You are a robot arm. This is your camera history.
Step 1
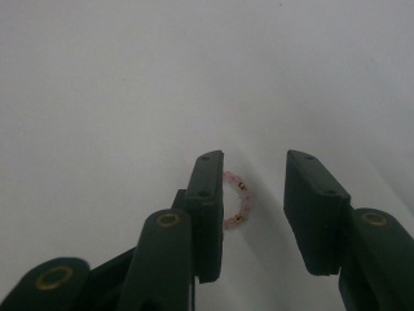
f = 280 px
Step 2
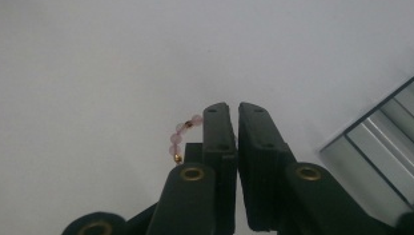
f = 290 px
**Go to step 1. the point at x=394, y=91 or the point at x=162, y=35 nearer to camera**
The point at x=394, y=91 is the nearer one.

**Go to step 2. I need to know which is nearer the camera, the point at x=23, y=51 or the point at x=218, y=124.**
Closer: the point at x=218, y=124

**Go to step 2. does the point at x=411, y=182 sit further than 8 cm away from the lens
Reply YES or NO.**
YES

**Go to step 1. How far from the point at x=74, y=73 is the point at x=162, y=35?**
Close to 5.0 cm.

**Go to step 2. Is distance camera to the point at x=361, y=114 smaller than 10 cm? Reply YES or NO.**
NO

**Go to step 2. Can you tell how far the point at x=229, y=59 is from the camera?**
21.7 cm, roughly.

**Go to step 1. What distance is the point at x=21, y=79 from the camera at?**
It's about 15.3 cm away.

